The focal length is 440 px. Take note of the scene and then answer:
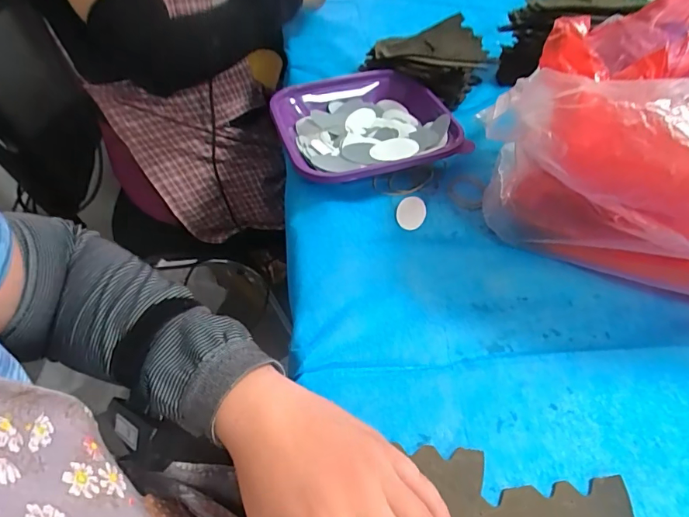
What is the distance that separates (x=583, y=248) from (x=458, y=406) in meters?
0.169

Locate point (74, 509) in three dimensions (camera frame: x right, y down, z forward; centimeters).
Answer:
(-12.5, 11.6, 20.3)

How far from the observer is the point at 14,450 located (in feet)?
0.642

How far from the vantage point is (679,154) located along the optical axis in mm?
270

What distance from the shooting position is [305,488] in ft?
0.755

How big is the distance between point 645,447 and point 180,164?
28.94 inches

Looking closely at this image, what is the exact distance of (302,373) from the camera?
0.332m

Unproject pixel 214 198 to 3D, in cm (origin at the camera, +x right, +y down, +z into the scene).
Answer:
(-23.5, -10.9, 79.5)

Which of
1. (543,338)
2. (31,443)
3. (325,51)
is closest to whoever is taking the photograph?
(31,443)

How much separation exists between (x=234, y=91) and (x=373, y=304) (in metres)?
0.569

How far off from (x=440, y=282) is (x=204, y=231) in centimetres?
58.1

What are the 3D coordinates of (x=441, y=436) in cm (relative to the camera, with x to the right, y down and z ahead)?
(6.6, 12.1, 29.9)

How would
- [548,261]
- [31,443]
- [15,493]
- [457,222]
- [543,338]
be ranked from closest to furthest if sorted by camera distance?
1. [15,493]
2. [31,443]
3. [543,338]
4. [548,261]
5. [457,222]

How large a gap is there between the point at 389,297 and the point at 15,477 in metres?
0.263

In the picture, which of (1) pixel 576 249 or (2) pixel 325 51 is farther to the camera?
(2) pixel 325 51

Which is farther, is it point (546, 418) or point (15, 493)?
point (546, 418)

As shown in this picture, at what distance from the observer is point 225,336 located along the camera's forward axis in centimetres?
30.2

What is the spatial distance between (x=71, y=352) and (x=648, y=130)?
1.352 feet

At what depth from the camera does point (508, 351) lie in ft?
1.112

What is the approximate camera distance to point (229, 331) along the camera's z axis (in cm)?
30.7

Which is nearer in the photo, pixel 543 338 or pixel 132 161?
pixel 543 338

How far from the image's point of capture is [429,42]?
0.574 meters

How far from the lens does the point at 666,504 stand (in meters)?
0.268
